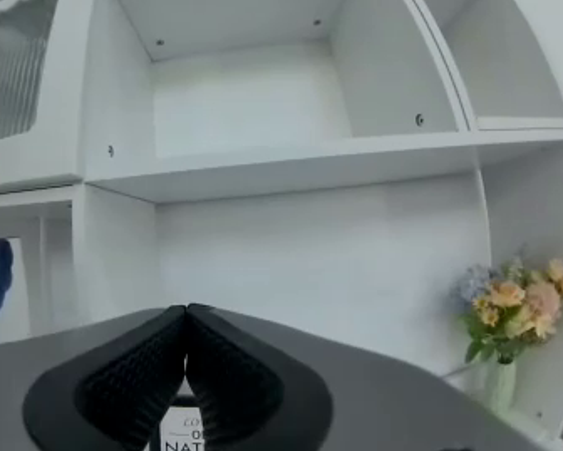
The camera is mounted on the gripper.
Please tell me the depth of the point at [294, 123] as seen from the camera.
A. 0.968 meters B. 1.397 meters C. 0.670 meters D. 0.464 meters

D

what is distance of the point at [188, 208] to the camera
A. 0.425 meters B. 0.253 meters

A

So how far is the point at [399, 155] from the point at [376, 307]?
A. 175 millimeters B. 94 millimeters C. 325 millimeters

C

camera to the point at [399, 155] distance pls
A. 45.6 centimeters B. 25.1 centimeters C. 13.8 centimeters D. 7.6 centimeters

B

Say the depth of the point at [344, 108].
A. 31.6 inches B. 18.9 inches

B

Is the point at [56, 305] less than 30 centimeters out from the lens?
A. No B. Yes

A

